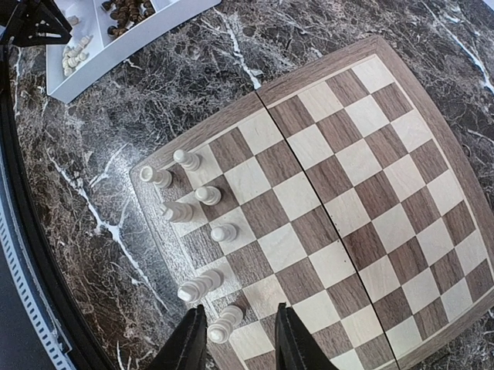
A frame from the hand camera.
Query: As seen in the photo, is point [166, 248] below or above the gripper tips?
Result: above
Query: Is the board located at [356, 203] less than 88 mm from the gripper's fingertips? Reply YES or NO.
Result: NO
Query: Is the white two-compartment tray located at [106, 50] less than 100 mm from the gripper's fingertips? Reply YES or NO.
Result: NO
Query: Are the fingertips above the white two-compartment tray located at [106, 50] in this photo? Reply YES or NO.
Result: NO
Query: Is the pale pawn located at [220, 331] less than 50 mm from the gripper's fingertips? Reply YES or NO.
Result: NO
